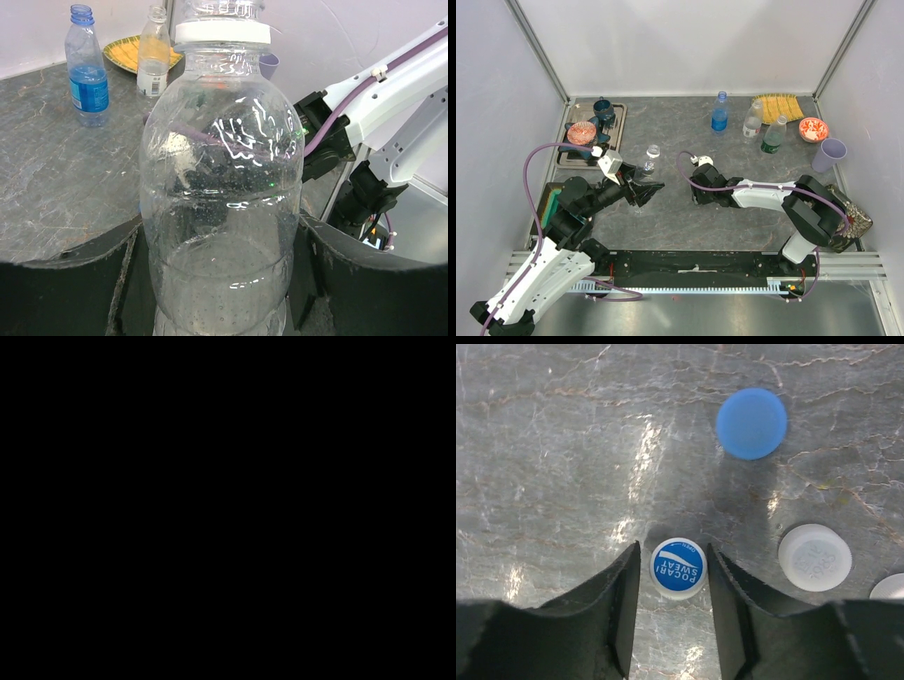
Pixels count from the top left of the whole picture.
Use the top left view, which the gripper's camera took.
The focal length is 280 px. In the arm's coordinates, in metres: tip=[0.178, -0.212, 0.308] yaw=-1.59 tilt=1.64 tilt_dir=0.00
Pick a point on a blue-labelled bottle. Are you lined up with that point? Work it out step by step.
Blue-labelled bottle: at (85, 70)
Going straight down, the gripper lands at: (168, 333)
Offset right in the picture ≈ -0.205 m
Offset up in the picture ≈ 0.348 m
Picture right, in the arm's axes = (cos(yaw), sin(yaw)) = (cos(-1.59), sin(-1.59)) = (-0.019, -1.000)
Picture up, in the arm's axes = (-sin(yaw), cos(yaw)) = (1.000, -0.019)
Move = offset right × picture right + offset up × picture up = -0.205 × (-0.019, -1.000) + 0.348 × (1.000, -0.019) = (0.352, 0.198) m
Target = tip + move = (0.178, -0.212) + (0.352, 0.198) = (0.530, -0.014) m
Distance to move = √(0.352² + 0.198²) = 0.404 m
Lined up (within 0.02 m)? 0.404 ≥ 0.02, so no
